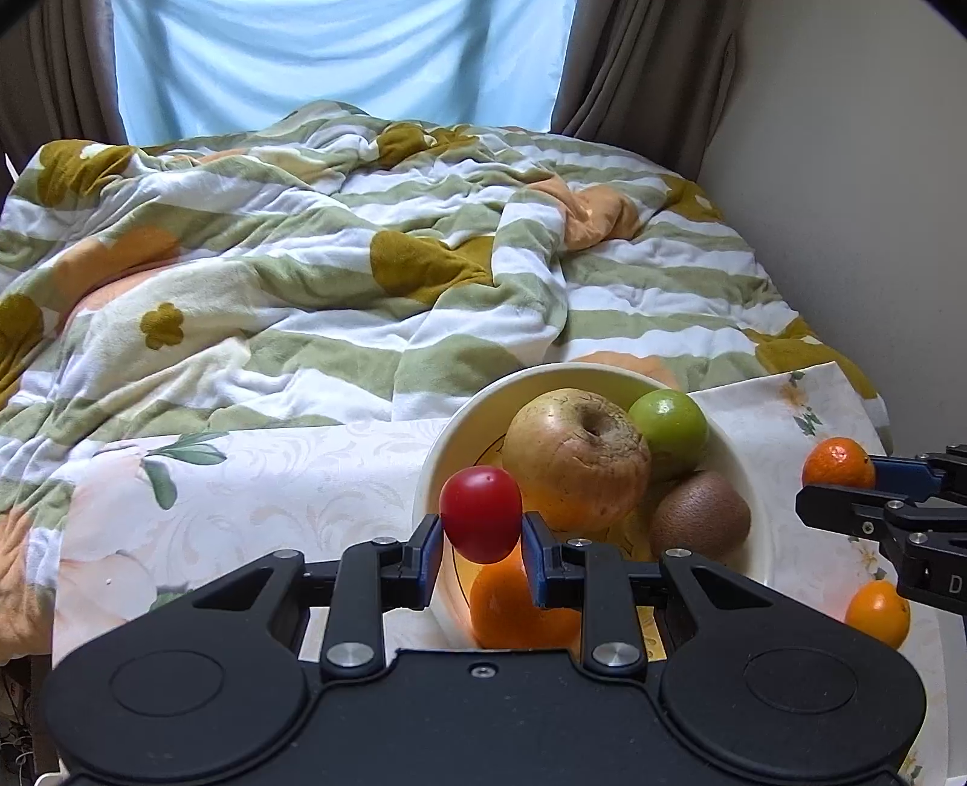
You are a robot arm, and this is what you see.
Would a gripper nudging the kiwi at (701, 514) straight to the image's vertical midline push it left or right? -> Left
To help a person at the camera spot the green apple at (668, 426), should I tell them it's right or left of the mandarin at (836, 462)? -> Left
